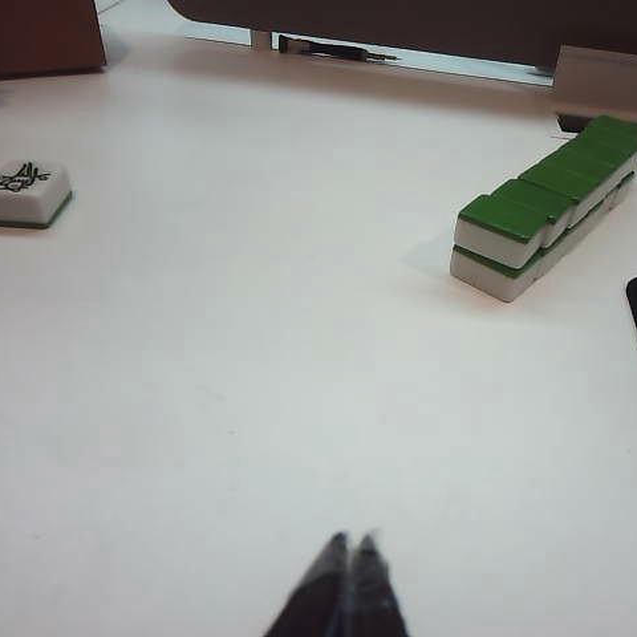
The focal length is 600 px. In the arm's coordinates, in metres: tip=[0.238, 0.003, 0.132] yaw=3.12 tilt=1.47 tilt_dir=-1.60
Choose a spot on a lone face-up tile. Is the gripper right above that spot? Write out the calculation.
Lone face-up tile: at (25, 193)
Where the gripper would land: below the image
Error right in the image ≈ -0.204 m
Error up in the image ≈ 0.264 m
Image right, in the arm's axes = (cos(yaw), sin(yaw)) = (cos(3.12), sin(3.12)) = (-1.000, 0.022)
Image up, in the arm's axes = (-sin(yaw), cos(yaw)) = (-0.022, -1.000)
Move = error right × image right + error up × image up = -0.204 × (-1.000, 0.022) + 0.264 × (-0.022, -1.000) = (0.198, -0.268) m
Goal = tip + move = (0.238, 0.003) + (0.198, -0.268) = (0.436, -0.265) m
Length of the move = √(0.198² + (-0.268)²) = 0.333 m
Lined up (within 0.02 m)? 0.333 ≥ 0.02, so no
